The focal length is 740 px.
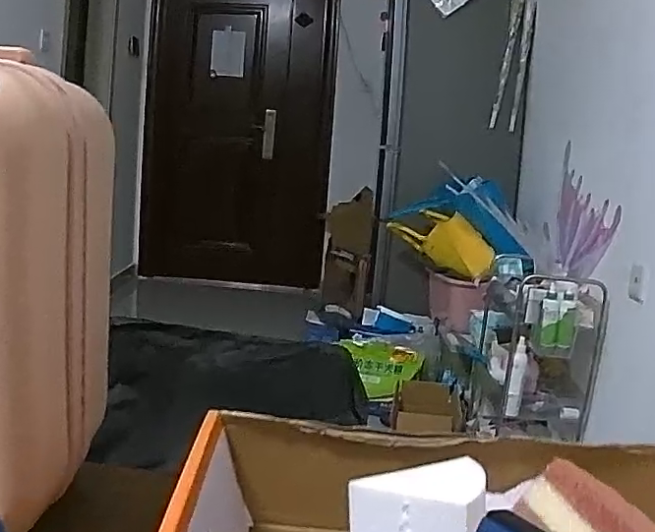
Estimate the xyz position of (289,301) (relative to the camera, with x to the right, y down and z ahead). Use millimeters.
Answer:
(-234, 218, 4560)

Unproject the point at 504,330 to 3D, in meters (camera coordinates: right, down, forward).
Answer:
(0.503, 0.177, 2.048)

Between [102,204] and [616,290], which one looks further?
[616,290]

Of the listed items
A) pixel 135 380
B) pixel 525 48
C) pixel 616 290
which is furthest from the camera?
pixel 525 48

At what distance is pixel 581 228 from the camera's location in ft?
7.023

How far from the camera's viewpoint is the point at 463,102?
9.418ft

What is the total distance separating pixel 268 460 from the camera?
37.1 cm

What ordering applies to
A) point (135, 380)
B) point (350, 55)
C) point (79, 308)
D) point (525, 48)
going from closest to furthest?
point (79, 308), point (135, 380), point (525, 48), point (350, 55)

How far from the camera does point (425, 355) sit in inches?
104.15

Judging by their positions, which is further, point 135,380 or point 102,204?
point 135,380

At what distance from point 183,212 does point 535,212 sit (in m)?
2.684

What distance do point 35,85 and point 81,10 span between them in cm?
369.9

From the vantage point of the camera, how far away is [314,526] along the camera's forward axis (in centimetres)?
37.8

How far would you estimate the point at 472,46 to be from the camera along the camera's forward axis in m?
2.828

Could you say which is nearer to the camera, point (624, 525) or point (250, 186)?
point (624, 525)

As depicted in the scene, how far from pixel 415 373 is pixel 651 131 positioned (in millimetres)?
1243

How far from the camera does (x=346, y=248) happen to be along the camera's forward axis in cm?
427.3

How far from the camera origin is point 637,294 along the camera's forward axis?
170.9 cm

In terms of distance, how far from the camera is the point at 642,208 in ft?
5.644

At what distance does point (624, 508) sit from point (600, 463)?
0.156 m

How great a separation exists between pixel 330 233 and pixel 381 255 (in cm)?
153.8

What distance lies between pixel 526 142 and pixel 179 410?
2111 millimetres

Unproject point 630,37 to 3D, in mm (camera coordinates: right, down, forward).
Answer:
(830, -626, 1815)
